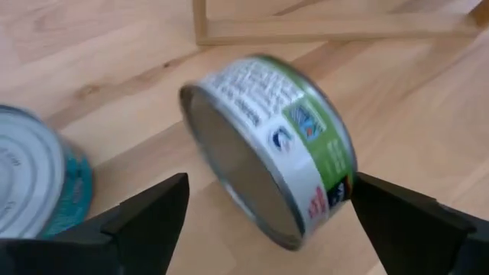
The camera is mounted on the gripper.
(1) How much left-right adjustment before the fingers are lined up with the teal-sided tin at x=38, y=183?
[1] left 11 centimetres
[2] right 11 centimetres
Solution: 1
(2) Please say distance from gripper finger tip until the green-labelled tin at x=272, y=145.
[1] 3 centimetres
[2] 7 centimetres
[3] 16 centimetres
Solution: 1
